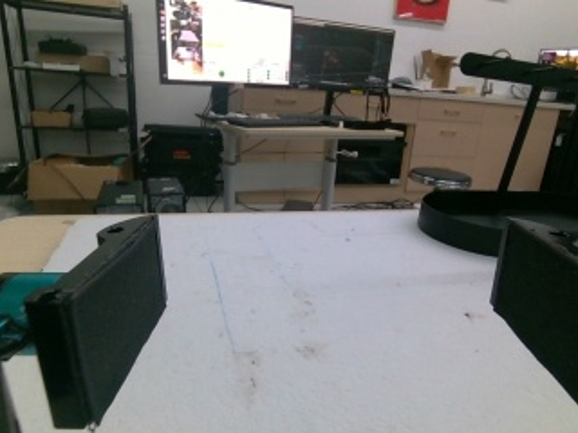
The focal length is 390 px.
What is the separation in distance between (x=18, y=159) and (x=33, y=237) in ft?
9.698

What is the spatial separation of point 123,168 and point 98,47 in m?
1.005

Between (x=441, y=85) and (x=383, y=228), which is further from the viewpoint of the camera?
(x=441, y=85)

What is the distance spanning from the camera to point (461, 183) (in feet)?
6.403

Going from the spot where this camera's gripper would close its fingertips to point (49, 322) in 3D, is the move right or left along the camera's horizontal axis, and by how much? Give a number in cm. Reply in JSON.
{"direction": "left", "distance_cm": 4.6}

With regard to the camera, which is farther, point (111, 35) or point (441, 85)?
point (441, 85)

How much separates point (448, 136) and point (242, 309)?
3093mm

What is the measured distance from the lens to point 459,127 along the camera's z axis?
3006 mm

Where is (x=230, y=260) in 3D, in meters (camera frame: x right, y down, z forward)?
(-0.052, 0.039, 0.348)

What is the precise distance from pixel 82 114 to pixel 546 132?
3.662 meters

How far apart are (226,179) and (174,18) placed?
0.723 metres

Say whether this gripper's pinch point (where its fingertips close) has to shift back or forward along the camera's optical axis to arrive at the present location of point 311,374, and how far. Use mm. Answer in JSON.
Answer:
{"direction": "forward", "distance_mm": 99}

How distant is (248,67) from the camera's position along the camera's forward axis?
175.9cm

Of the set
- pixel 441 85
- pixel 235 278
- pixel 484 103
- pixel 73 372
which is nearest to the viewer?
pixel 73 372

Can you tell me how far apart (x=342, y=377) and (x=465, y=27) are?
3.820 meters

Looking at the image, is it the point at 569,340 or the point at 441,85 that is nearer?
the point at 569,340

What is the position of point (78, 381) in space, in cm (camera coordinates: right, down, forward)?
(-3.3, 2.6, 6.1)

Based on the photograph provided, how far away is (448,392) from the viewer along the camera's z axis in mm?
206

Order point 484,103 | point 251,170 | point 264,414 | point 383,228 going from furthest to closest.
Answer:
1. point 484,103
2. point 251,170
3. point 383,228
4. point 264,414

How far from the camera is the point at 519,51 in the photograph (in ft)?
11.285

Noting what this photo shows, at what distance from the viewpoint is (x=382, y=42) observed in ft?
6.447

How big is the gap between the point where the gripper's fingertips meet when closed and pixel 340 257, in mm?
260

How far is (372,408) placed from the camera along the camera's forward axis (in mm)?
192

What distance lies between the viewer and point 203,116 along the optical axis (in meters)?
1.780

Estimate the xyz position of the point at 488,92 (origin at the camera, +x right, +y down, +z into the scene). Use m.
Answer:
(1.616, -1.002, 3.157)

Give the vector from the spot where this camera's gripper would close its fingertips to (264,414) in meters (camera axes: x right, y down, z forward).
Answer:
(-0.021, 0.086, 0.071)

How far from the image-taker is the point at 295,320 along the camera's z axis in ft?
0.860
